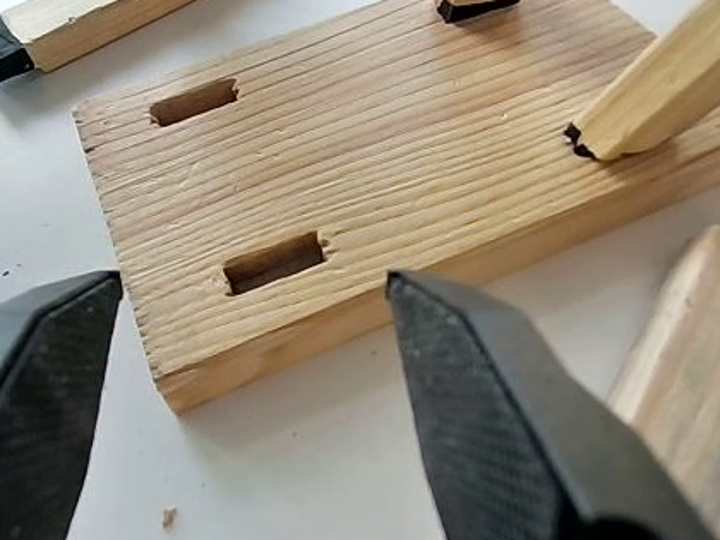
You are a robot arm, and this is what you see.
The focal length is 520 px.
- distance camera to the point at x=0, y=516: 0.057 m
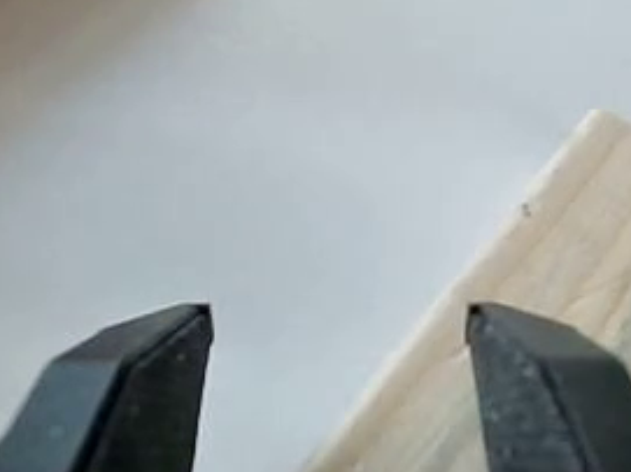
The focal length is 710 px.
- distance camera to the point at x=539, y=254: 0.118 m
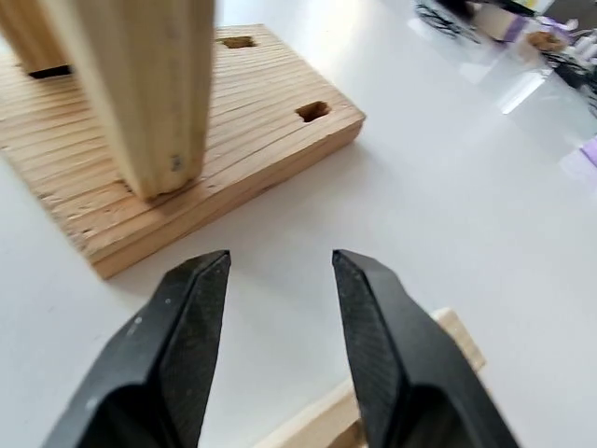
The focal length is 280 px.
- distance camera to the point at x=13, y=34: 0.134 m
